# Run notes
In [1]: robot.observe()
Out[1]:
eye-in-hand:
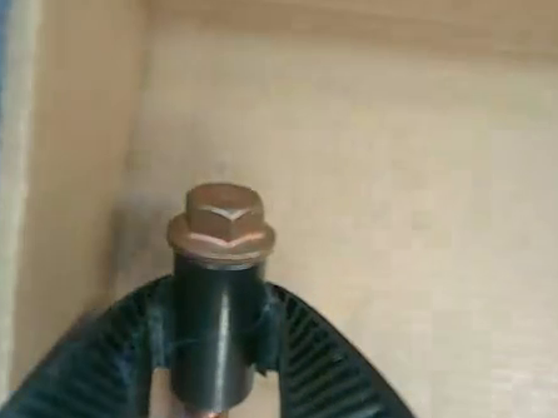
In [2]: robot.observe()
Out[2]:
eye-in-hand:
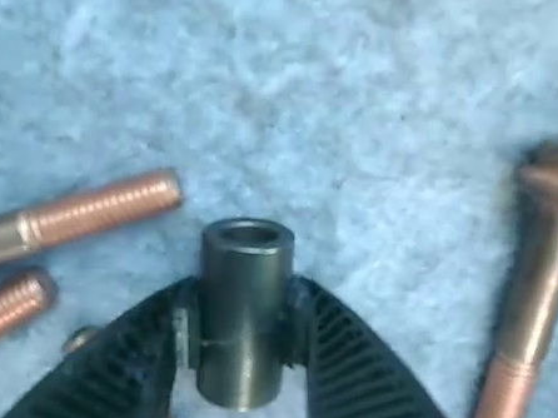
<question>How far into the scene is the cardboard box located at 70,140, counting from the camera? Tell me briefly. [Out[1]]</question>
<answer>Roughly 9.3 cm from the viewpoint.</answer>
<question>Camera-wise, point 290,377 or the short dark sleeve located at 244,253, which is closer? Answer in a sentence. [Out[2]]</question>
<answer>The nearer one is the short dark sleeve located at 244,253.</answer>
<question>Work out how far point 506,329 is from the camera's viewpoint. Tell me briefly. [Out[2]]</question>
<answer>Roughly 12.2 cm from the viewpoint.</answer>
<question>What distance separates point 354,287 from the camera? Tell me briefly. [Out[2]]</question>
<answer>Maybe 12.1 cm.</answer>
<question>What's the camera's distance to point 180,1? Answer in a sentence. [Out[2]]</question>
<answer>Its depth is about 10.0 cm.</answer>
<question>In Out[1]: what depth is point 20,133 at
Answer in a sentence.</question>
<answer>Its depth is about 7.7 cm.</answer>
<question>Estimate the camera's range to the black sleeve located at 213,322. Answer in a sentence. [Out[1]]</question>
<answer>I'd say 10.7 cm.</answer>
